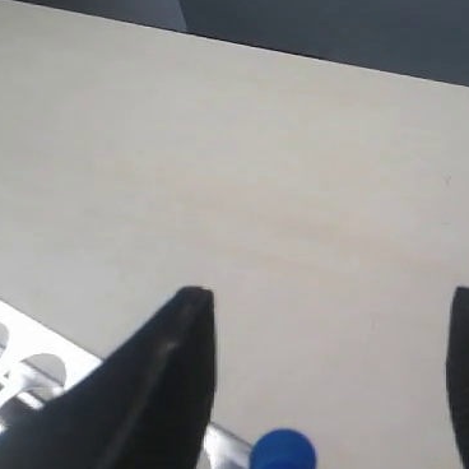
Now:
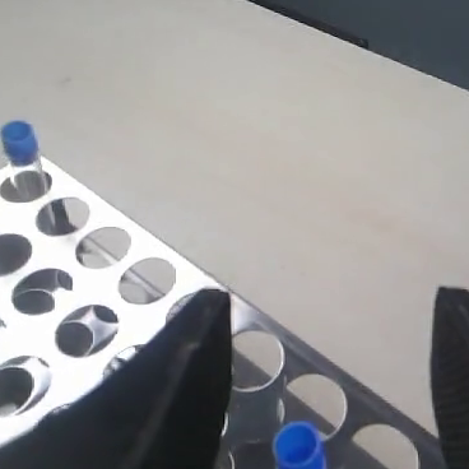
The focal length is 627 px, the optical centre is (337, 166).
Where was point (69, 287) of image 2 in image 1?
out of view
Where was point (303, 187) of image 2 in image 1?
[239, 214]
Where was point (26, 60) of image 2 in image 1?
out of view
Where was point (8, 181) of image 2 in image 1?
out of view
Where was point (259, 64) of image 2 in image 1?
[186, 92]
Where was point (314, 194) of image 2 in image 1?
[251, 219]
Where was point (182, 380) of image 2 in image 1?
on the gripper
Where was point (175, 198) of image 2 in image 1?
[90, 252]
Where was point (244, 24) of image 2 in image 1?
[168, 55]
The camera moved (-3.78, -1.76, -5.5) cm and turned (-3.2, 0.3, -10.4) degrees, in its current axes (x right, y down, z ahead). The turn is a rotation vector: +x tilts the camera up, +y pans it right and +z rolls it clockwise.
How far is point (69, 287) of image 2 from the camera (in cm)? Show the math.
Same point in image 1: out of view, so can't triangulate
Estimated depth ~ 23.4 cm
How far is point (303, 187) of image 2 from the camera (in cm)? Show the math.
Same point in image 1: (239, 214)
Lens distortion: small
Without the rotation = (239, 214) rotated by (3.2, -0.3, 10.4) degrees = (232, 160)
Disparity in x = 232 - 303 = -71 px
Pixels from centre = 232 - 337 = -105 px
Depth = (focal length * move right - pixels from centre * move ahead) / disparity = (627 * (-3.78) - (-105) * (-5.5)) / (-71) = (-2370.06 - 577.5) / (-71) = -2947.56 / (-71) = 41.5 cm
